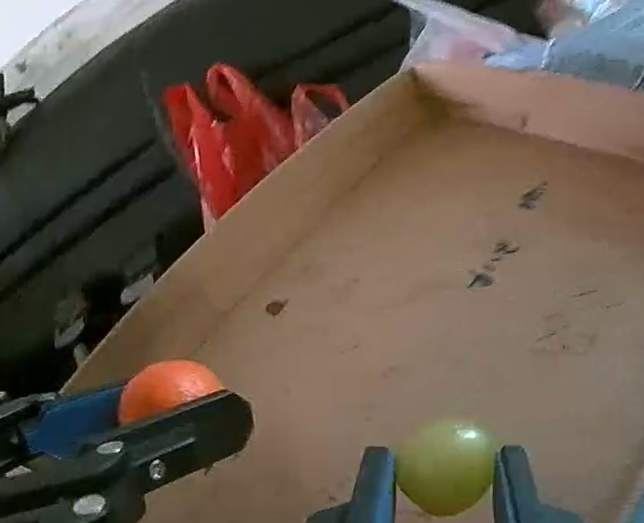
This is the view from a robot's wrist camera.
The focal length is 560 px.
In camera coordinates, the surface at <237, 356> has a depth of 25.1 centimeters.
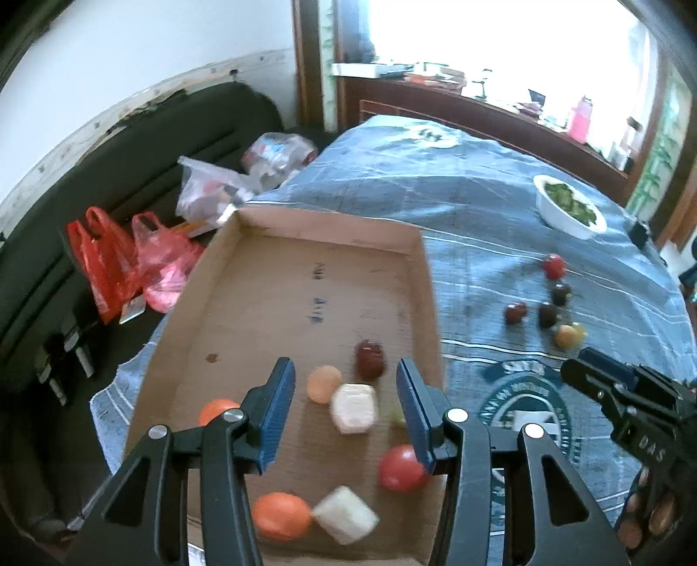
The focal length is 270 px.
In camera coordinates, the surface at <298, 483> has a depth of 15.0 centimeters.
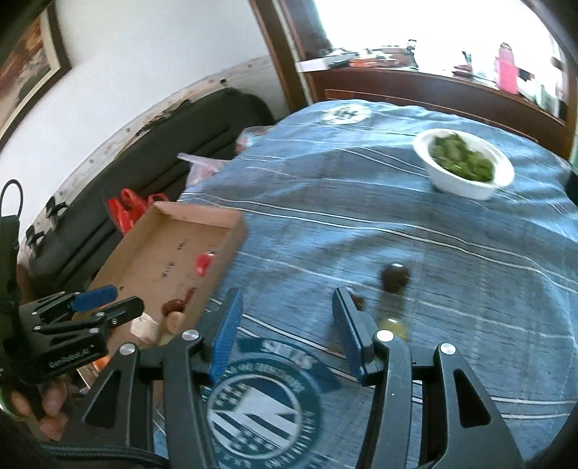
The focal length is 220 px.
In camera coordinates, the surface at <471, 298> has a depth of 14.9 centimeters.
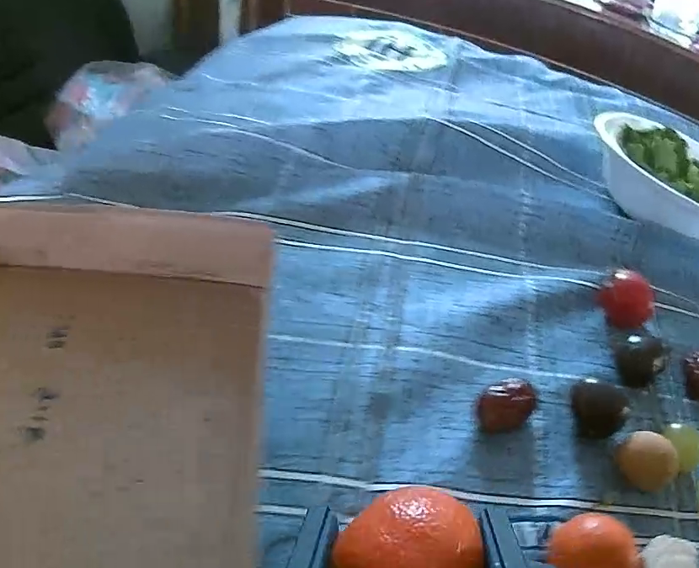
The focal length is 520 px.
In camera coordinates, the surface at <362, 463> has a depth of 19.4 centimeters.
